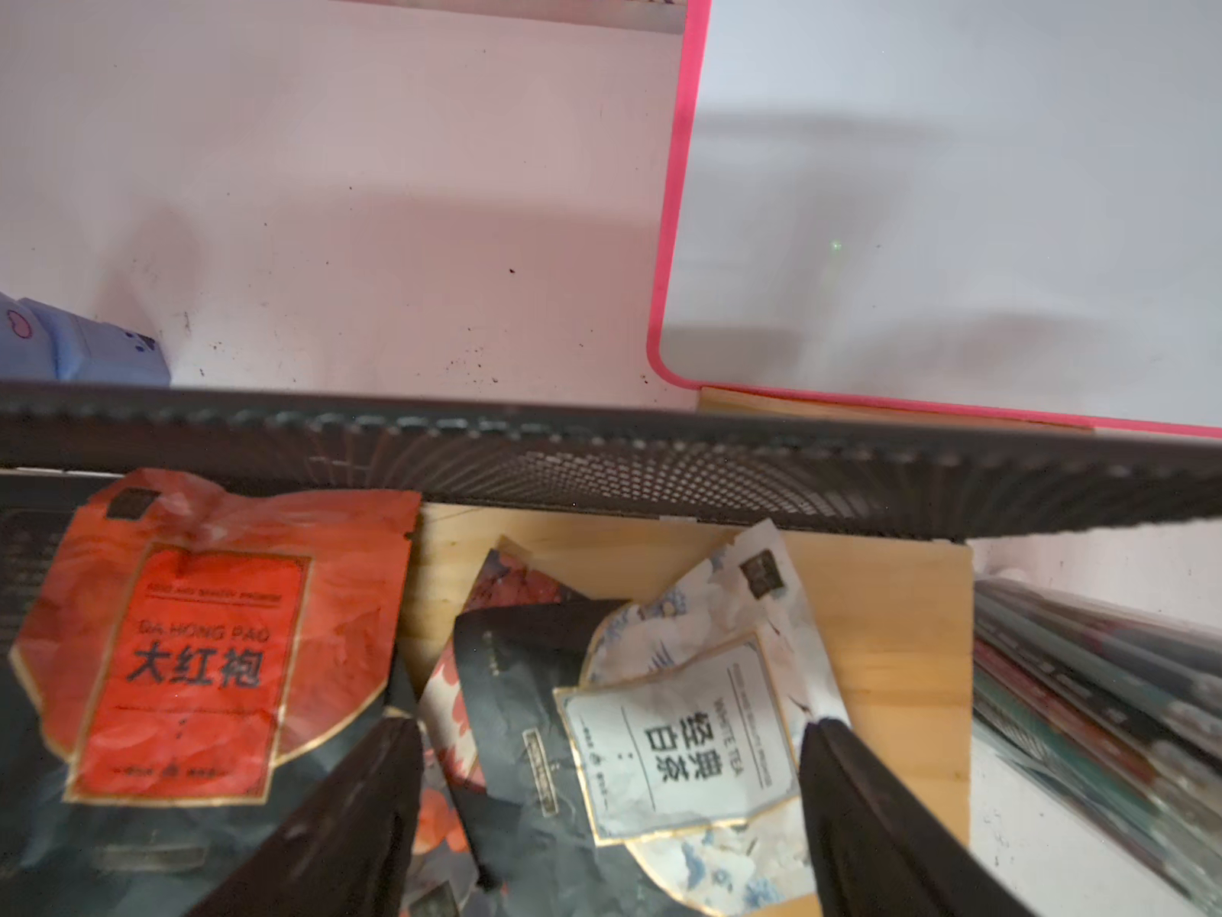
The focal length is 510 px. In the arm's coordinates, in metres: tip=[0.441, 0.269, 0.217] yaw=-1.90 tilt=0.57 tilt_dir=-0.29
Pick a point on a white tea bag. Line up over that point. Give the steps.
White tea bag: pixel (690, 746)
Going straight down, the gripper lands at: (631, 710)
Error right in the image ≈ 0.013 m
Error up in the image ≈ -0.007 m
Image right, in the arm's axes = (cos(yaw), sin(yaw)) = (cos(-1.90), sin(-1.90)) = (-0.323, -0.946)
Image up, in the arm's axes = (-sin(yaw), cos(yaw)) = (0.946, -0.323)
Move = error right × image right + error up × image up = 0.013 × (-0.323, -0.946) + (-0.007) × (0.946, -0.323) = (-0.011, -0.010) m
Goal = tip + move = (0.441, 0.269) + (-0.011, -0.010) = (0.430, 0.259) m
Distance to move = √((-0.011)² + (-0.010)²) = 0.015 m
Already lined up (within 0.02 m)? 0.015 < 0.02, so yes
